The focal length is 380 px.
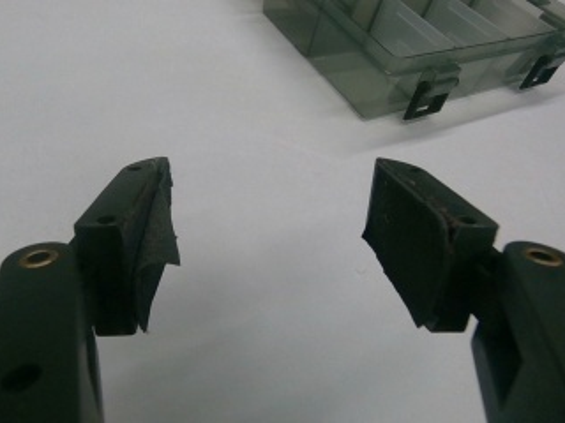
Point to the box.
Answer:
(424, 44)

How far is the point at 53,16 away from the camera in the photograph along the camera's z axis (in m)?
0.22

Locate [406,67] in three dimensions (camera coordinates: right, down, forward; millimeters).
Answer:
(63, -74, 202)

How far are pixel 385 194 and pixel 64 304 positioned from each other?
0.260 feet

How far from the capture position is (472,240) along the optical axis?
0.08m

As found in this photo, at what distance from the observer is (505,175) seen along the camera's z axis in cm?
23.1

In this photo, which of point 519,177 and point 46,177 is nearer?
point 46,177

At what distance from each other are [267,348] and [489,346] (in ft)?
0.26

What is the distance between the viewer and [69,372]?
0.158ft

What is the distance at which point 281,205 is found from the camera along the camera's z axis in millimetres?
177

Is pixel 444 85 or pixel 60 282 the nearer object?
pixel 60 282

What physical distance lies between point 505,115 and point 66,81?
275 millimetres

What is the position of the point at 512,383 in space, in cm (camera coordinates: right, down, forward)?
(3.9, 2.9, 6.7)

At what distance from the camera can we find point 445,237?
8.1 cm

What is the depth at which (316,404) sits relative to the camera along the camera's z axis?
0.13 m

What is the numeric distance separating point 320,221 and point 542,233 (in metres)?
0.12

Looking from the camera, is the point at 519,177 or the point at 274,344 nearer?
the point at 274,344

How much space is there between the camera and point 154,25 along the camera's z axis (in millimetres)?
237
